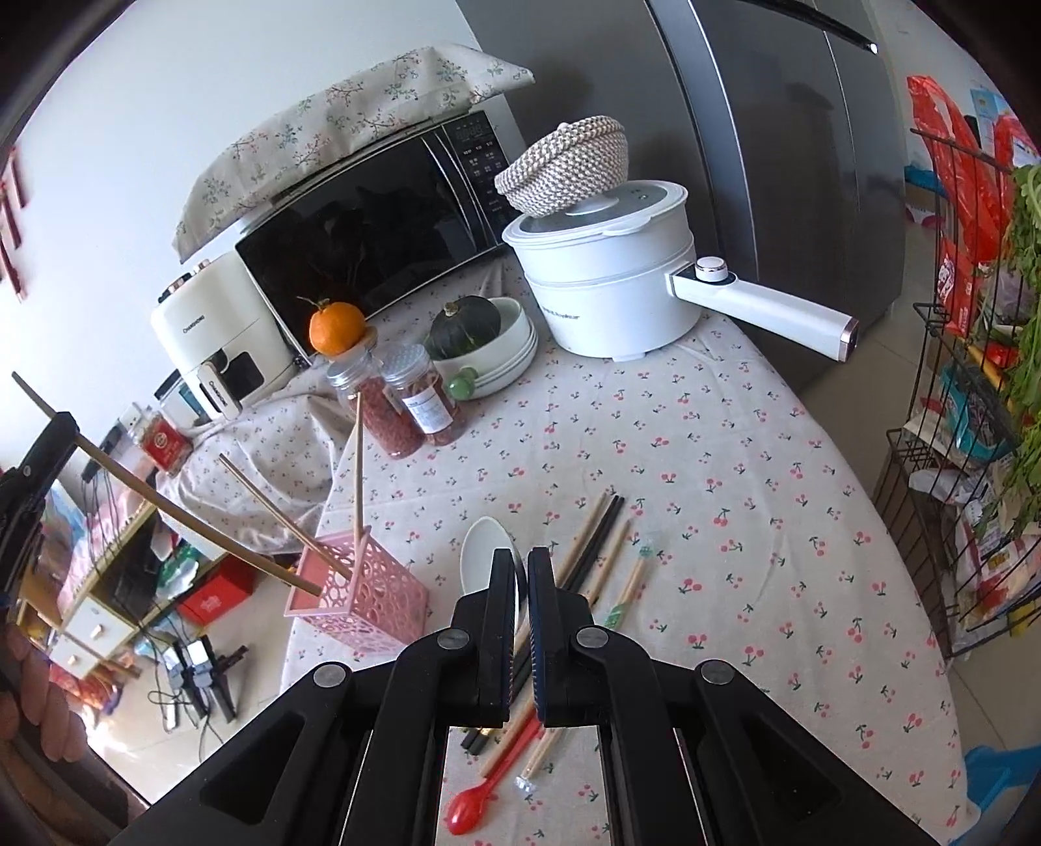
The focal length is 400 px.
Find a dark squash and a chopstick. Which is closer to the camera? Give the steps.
Dark squash: at (468, 324), depth ~ 48.8 cm
Chopstick: at (280, 515), depth ~ 29.6 cm
Depths: 29.6 < 48.8
Answer: chopstick
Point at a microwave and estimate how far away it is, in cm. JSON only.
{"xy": [395, 215], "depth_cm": 51.9}
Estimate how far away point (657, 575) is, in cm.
29.1
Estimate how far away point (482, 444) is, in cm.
47.1
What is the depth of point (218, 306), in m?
0.514
